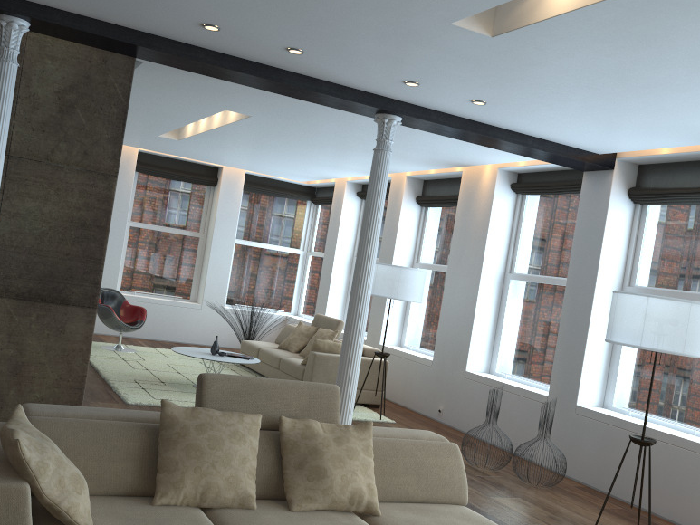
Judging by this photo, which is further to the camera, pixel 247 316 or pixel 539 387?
pixel 247 316

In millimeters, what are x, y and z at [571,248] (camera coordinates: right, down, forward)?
(2159, -135, 7913)

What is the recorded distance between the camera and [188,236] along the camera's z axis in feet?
44.2

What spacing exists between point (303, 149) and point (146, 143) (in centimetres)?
301

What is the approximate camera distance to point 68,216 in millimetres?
5834

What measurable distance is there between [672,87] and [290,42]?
2422mm

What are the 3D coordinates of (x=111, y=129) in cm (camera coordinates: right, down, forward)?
(-177, -99, 594)

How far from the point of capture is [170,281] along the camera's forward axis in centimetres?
1336

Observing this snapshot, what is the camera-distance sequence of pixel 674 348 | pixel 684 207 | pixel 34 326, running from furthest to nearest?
pixel 684 207, pixel 34 326, pixel 674 348

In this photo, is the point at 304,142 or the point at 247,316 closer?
the point at 304,142

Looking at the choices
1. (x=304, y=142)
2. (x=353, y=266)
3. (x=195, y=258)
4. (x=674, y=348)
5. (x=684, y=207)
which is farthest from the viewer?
(x=195, y=258)

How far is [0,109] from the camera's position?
5323 millimetres

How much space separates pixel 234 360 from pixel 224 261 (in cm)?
478

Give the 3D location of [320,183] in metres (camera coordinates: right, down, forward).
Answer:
(-0.51, -1.33, 13.55)

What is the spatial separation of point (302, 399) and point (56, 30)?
10.5 feet

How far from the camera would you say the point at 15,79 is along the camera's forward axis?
5.42 meters

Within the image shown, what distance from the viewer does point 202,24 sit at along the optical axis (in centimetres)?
521

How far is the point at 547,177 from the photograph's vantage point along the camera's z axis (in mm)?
8838

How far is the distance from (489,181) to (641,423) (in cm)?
339

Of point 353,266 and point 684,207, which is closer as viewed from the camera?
point 684,207

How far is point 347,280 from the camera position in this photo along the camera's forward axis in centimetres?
1275

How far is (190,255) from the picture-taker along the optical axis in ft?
44.3

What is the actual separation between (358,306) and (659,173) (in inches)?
123
